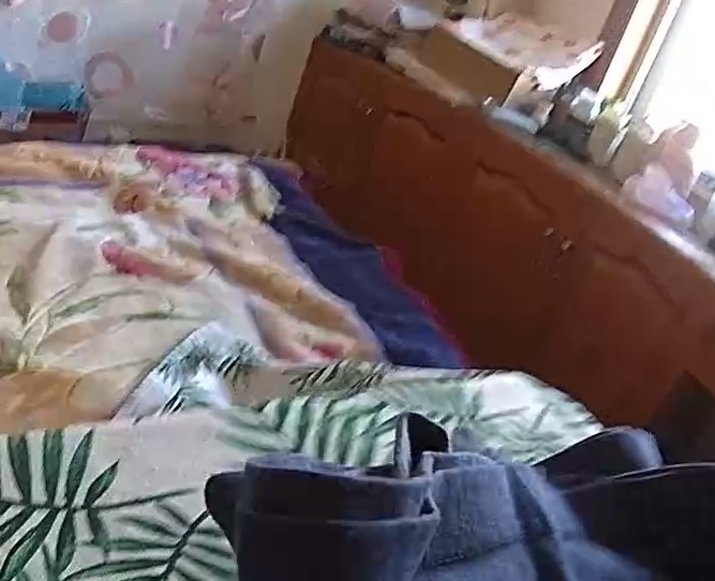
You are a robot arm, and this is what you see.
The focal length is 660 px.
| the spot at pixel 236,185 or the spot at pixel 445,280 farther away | the spot at pixel 445,280 |
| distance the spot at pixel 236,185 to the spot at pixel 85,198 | 0.3 meters |
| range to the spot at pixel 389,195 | 1.8 meters |
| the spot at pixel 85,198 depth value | 1.0 meters |
